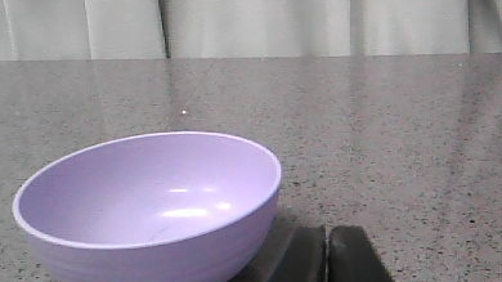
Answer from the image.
Input: the lavender bowl less than 400 millimeters from the end effector fingertips
Write 1 for yes and 0 for no.
Output: 1
